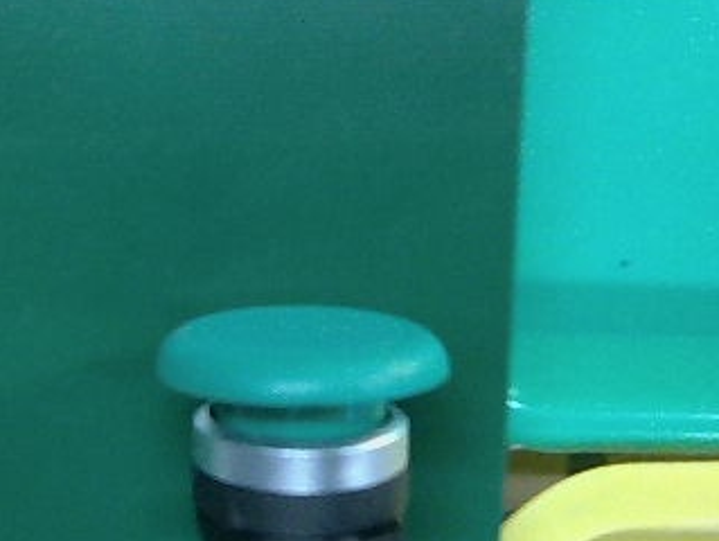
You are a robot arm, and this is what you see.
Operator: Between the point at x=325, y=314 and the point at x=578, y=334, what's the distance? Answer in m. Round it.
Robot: 0.10 m
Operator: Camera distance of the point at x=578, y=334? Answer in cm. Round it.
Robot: 25 cm
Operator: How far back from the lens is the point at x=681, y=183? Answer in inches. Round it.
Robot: 10 in
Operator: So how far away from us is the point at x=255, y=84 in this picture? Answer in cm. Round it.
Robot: 16 cm
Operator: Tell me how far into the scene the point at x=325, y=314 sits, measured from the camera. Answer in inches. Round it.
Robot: 6 in
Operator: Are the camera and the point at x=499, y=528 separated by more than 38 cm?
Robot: Nope
